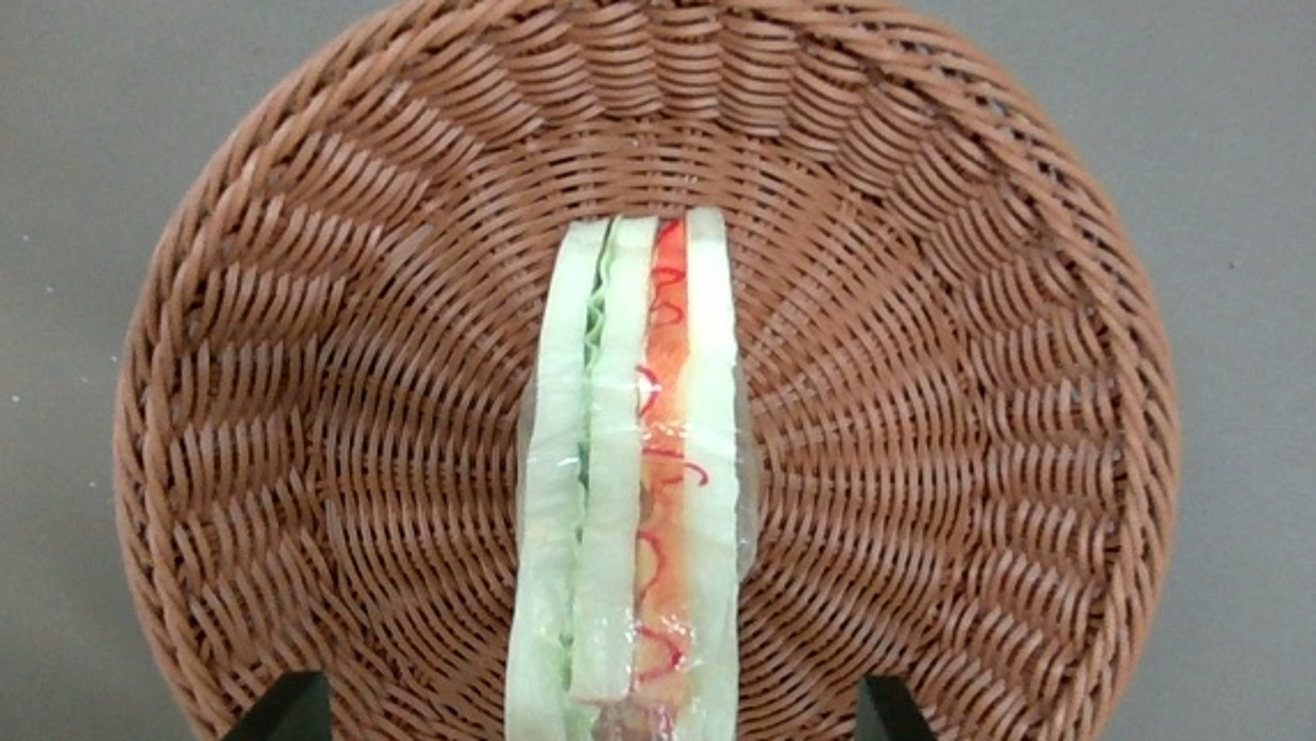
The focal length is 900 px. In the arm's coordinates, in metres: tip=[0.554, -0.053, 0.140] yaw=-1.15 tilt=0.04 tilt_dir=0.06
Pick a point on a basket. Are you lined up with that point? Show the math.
Basket: pixel (974, 392)
Where the gripper would land: (604, 660)
Offset right in the picture ≈ 0.112 m
Offset up in the picture ≈ 0.038 m
Picture right, in the arm's axes = (cos(yaw), sin(yaw)) = (cos(-1.15), sin(-1.15)) = (0.408, -0.913)
Picture up, in the arm's axes = (-sin(yaw), cos(yaw)) = (0.913, 0.408)
Move = offset right * picture right + offset up * picture up = 0.112 * (0.408, -0.913) + 0.038 * (0.913, 0.408) = (0.080, -0.087) m
Target = tip + move = (0.554, -0.053) + (0.080, -0.087) = (0.634, -0.140) m
Length of the move = sqrt(0.080^2 + (-0.087)^2) = 0.118 m
Lined up (within 0.02 m)? 0.118 >= 0.02, so no
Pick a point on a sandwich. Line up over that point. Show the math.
Sandwich: pixel (631, 507)
Where the gripper would land: (604, 660)
Offset right in the picture ≈ 0.005 m
Offset up in the picture ≈ 0.025 m
Picture right, in the arm's axes = (cos(yaw), sin(yaw)) = (cos(-1.15), sin(-1.15)) = (0.408, -0.913)
Picture up, in the arm's axes = (-sin(yaw), cos(yaw)) = (0.913, 0.408)
Move = offset right * picture right + offset up * picture up = 0.005 * (0.408, -0.913) + 0.025 * (0.913, 0.408) = (0.025, 0.006) m
Target = tip + move = (0.554, -0.053) + (0.025, 0.006) = (0.579, -0.047) m
Length of the move = sqrt(0.025^2 + 0.006^2) = 0.026 m
Lined up before moving (within 0.02 m)? 0.026 >= 0.02, so no
